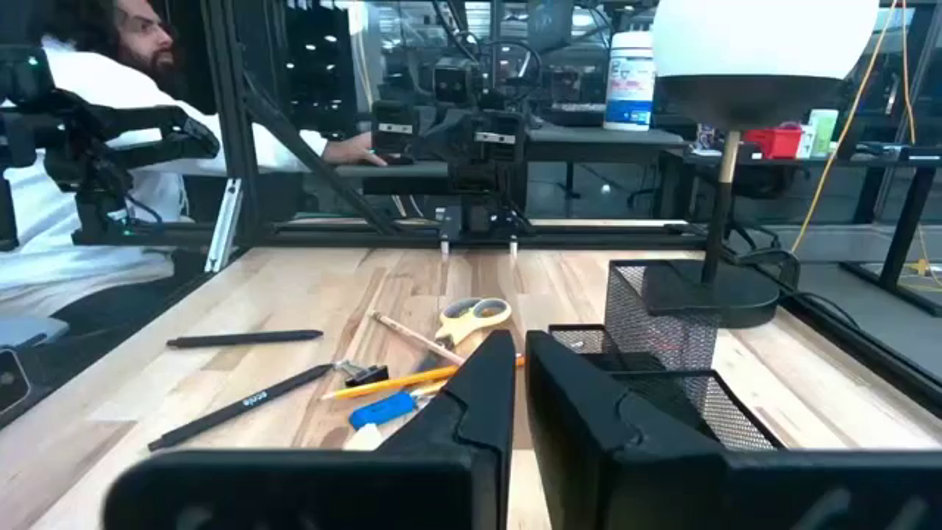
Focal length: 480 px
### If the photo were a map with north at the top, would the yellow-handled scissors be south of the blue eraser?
No

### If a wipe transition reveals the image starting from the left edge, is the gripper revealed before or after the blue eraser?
After

